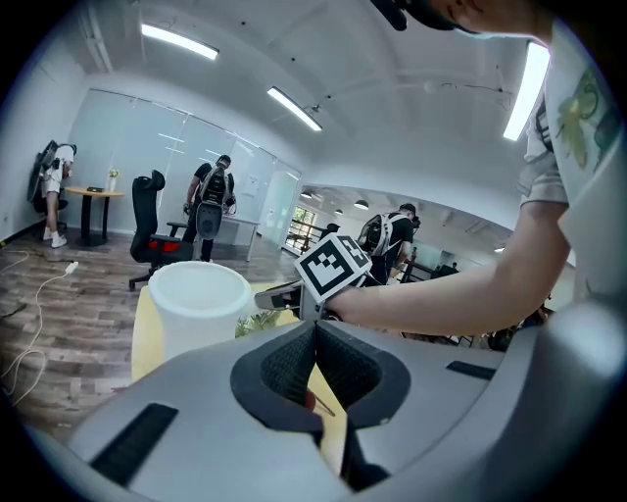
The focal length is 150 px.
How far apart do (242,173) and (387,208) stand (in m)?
4.284

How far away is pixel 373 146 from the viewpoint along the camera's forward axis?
3239mm

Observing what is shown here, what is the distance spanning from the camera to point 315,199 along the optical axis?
557.9 centimetres

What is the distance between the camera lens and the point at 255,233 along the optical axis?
285.8cm

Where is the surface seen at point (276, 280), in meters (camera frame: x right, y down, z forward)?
(-0.672, 0.586, 2.553)

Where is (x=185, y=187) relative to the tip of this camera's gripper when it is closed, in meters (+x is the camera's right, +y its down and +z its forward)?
(-2.683, -1.305, 2.265)

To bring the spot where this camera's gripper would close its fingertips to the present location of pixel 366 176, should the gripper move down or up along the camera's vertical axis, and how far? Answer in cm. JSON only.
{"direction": "up", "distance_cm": 183.2}

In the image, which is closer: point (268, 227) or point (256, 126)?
point (256, 126)

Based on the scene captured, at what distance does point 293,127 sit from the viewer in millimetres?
3587

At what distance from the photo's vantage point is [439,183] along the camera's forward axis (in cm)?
241.4

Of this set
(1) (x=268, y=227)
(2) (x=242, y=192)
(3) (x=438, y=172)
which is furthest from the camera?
(1) (x=268, y=227)

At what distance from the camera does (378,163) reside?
3203mm

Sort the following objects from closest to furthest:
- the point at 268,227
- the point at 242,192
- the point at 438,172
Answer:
the point at 438,172, the point at 242,192, the point at 268,227

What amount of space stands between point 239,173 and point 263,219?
5.394 ft

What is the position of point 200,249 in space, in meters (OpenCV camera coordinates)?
(-2.005, 0.027, 2.227)

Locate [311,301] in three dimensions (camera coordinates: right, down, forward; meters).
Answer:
(-0.005, 0.073, 0.195)

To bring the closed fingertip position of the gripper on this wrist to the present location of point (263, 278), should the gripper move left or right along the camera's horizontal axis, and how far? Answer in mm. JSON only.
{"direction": "left", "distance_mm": 887}

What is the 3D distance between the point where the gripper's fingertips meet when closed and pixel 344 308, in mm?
100

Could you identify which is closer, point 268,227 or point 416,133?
point 416,133

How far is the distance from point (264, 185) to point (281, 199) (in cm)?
88.9

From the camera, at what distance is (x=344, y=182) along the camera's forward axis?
3771mm

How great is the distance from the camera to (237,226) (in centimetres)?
349.8

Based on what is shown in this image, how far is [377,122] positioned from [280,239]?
4401mm

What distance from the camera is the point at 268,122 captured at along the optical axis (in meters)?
3.083

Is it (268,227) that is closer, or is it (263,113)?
(263,113)

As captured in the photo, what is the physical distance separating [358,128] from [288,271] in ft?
13.427

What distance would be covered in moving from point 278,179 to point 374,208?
3.174 metres
